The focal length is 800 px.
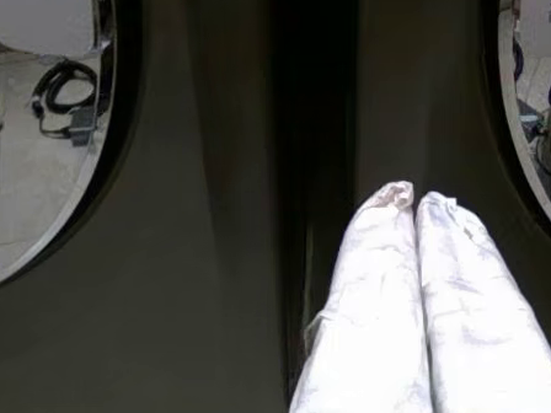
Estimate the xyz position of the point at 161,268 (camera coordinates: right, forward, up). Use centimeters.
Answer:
(-7.9, 58.3, -4.4)

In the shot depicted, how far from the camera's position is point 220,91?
49.1cm

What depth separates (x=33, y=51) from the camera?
0.44 metres

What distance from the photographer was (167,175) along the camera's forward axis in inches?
20.79

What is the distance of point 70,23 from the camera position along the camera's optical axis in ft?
1.42

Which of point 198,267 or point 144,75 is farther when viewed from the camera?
point 198,267

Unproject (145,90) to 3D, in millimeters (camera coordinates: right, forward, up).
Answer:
(-74, 486, 67)

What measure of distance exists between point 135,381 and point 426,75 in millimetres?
366

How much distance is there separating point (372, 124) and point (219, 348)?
24.2 centimetres

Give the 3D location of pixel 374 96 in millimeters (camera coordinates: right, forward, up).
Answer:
(59, 483, 65)

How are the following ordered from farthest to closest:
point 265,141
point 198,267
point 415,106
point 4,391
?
point 4,391 → point 198,267 → point 265,141 → point 415,106

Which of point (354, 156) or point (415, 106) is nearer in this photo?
point (415, 106)

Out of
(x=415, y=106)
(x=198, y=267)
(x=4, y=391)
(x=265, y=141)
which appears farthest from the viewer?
(x=4, y=391)

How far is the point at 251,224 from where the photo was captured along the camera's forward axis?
565mm

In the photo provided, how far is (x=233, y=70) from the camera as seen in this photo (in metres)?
0.48

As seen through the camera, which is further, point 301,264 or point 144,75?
point 301,264

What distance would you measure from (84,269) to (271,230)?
0.14 m

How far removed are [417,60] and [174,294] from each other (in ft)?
0.85

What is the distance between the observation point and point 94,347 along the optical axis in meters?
0.64

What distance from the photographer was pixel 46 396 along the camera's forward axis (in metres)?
0.69

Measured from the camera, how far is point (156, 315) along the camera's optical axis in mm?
617

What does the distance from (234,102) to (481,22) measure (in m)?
0.15
